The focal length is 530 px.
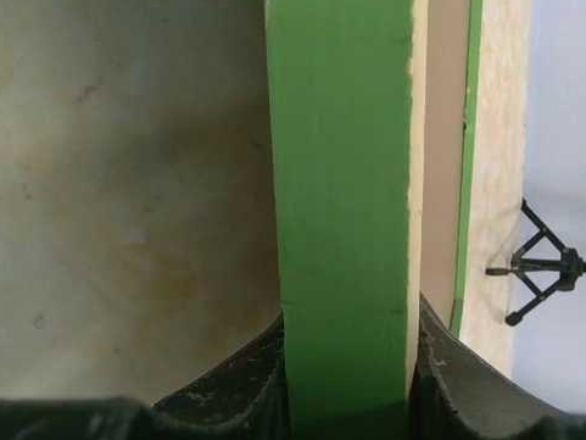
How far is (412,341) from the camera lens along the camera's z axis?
86 mm

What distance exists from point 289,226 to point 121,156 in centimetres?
10.1

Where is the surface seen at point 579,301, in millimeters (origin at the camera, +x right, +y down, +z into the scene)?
(392, 112, 671)

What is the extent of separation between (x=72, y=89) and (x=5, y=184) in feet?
0.099

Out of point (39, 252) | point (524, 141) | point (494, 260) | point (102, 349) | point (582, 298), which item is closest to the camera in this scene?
point (39, 252)

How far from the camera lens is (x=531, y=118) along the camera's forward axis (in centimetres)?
60.7

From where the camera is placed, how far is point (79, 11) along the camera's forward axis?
0.149 metres

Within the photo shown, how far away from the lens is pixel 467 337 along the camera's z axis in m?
0.506

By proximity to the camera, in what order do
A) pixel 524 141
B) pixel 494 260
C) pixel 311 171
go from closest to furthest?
pixel 311 171, pixel 494 260, pixel 524 141

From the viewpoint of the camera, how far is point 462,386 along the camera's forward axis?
0.251 feet

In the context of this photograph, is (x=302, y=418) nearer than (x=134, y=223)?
Yes

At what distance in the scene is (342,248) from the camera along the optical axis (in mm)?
79

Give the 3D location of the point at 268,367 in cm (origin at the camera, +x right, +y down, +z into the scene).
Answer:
(-0.4, 2.5, 8.9)

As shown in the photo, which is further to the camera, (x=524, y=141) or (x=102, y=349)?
(x=524, y=141)

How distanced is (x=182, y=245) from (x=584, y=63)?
21.46 inches

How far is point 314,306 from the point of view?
0.271 feet

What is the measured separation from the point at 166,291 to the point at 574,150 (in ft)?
1.867

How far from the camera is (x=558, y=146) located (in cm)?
60.4

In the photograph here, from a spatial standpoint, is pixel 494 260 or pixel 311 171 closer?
pixel 311 171

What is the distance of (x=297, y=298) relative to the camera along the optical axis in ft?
0.271

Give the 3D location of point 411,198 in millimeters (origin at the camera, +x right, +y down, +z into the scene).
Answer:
(17, -3, 75)

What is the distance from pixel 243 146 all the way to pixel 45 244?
0.262 ft

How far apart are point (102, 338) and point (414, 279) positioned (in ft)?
0.390
